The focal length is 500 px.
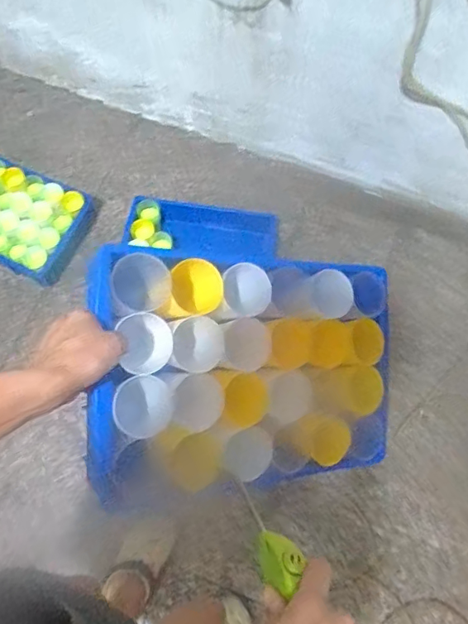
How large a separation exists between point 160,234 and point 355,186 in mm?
654

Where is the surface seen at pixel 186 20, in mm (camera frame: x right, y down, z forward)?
(-129, -794, 1359)

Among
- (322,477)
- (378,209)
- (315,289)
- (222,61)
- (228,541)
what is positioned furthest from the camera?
(378,209)

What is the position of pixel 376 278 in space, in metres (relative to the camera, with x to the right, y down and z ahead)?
(0.200, -0.047, 0.699)

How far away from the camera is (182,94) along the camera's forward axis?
60.49 inches

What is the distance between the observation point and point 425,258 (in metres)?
1.531

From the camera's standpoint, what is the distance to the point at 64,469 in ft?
3.939

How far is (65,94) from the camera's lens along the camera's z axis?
1642 mm

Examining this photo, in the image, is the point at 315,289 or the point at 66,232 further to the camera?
the point at 66,232

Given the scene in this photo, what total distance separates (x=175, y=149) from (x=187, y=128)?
0.283 ft

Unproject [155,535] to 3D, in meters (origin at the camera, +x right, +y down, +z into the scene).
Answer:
(-0.173, 0.487, 1.091)

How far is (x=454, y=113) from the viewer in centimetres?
133.4

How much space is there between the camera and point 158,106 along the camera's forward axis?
157.5 cm

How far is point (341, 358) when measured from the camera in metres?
0.667

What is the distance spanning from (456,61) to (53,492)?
56.14 inches

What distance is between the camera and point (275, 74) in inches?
53.09

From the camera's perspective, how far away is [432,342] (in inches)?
55.63

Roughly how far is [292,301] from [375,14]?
0.888 meters

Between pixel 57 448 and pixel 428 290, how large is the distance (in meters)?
1.126

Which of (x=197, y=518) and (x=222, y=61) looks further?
(x=222, y=61)

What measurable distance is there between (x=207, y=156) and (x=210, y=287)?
1.128m

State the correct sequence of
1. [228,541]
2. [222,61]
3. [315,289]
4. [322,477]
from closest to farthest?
[315,289], [228,541], [322,477], [222,61]

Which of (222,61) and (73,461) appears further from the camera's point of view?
(222,61)
